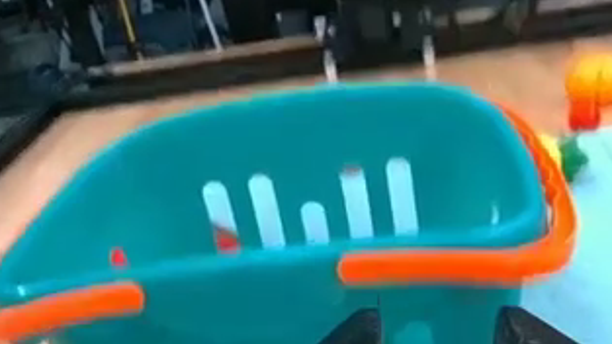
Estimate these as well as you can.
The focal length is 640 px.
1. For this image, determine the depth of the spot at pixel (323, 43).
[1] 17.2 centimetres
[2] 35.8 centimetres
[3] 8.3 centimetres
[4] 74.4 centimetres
4
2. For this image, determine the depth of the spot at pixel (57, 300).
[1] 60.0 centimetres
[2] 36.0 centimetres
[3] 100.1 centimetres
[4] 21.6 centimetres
4
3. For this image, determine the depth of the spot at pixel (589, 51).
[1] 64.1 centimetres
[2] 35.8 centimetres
1
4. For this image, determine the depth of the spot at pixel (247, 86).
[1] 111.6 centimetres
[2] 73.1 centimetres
2
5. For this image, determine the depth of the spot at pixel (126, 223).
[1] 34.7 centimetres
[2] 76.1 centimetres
1
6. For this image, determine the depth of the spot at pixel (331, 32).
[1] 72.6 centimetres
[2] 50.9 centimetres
1
